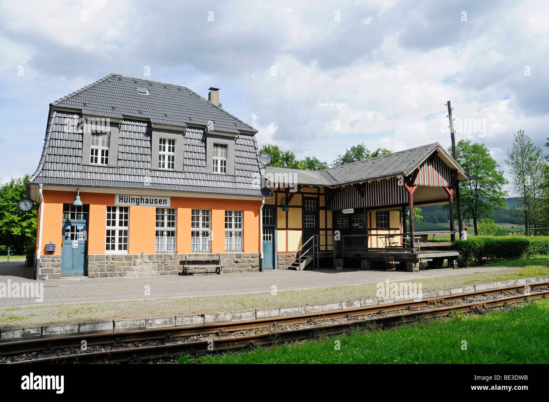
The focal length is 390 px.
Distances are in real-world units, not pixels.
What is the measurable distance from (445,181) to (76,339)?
60.9 ft

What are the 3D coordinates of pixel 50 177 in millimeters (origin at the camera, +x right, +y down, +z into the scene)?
(-8815, -929, 15258)

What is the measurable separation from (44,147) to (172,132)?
17.3ft

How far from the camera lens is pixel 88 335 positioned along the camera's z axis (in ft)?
21.0

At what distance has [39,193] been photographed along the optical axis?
15.6m

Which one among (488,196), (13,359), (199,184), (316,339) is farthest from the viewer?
(488,196)

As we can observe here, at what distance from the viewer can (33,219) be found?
42.2 metres

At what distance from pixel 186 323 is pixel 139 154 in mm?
11624

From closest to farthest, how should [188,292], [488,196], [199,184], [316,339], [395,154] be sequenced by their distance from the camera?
[316,339] → [188,292] → [199,184] → [395,154] → [488,196]

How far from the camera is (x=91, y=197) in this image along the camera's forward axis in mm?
16000

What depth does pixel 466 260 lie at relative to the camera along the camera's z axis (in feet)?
66.1

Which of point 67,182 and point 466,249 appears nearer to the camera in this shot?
point 67,182

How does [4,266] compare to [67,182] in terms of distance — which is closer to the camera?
[67,182]

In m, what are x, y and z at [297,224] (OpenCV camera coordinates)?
(1.32, 1.31, 21.89)

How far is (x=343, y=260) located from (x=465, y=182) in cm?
2924

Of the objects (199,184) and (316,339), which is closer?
(316,339)

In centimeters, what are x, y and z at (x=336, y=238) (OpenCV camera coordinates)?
(363, 221, 2280)

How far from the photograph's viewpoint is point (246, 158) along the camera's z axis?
20109 millimetres

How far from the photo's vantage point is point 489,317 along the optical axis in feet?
26.4

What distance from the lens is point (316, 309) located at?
8938 mm

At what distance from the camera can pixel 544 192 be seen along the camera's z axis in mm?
42125

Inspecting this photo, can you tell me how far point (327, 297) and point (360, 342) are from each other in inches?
172

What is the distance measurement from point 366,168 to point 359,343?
16.7 m
